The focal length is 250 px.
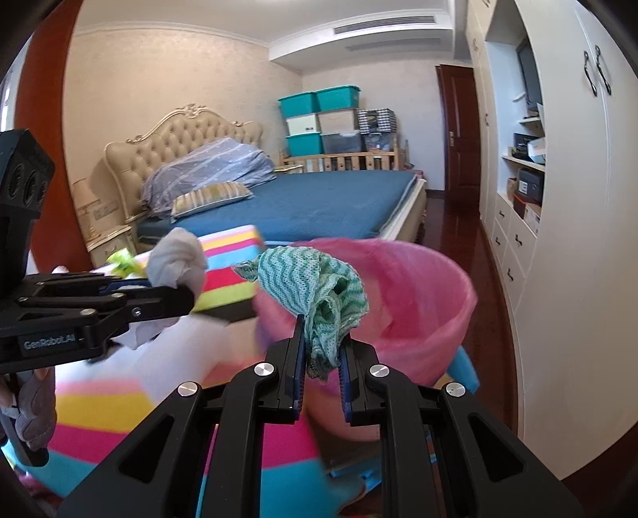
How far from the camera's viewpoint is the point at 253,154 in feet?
6.947

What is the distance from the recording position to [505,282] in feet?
3.872

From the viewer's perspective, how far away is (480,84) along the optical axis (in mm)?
1525

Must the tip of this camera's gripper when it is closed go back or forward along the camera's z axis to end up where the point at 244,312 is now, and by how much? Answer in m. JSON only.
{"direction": "forward", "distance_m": 0.152}

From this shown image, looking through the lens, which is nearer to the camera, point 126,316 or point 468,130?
point 126,316

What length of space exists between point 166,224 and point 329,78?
12.176ft

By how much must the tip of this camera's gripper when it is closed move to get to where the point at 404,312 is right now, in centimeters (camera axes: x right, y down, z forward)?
(11.9, 3.5, 21.2)

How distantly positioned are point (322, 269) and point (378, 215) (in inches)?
37.44

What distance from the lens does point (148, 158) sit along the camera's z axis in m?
1.658

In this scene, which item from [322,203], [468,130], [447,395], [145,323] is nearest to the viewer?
[447,395]

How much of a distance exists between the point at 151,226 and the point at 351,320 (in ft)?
6.249

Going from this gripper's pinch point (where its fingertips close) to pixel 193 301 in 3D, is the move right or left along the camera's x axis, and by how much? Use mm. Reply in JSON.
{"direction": "left", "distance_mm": 77}

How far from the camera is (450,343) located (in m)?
0.174

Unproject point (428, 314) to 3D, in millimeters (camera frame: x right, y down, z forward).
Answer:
(146, 70, 311)

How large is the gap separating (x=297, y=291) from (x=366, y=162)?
326.9 cm

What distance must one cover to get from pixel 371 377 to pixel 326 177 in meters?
2.022

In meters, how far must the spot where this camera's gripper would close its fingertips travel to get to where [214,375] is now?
0.139

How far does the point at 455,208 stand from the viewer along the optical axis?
2893 mm

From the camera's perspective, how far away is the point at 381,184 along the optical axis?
4.968 feet

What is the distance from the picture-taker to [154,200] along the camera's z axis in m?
1.516

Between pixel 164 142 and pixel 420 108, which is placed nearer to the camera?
pixel 164 142

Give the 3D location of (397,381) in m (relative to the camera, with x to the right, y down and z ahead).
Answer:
(0.025, 0.038, 0.071)

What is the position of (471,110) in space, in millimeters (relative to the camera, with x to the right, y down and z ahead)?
(2120, -2179, 2504)

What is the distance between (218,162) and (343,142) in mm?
1846

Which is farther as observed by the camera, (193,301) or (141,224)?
(141,224)

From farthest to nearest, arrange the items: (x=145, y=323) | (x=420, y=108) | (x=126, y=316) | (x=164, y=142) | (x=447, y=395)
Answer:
(x=420, y=108) > (x=164, y=142) > (x=145, y=323) > (x=126, y=316) > (x=447, y=395)

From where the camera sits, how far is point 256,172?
84.71 inches
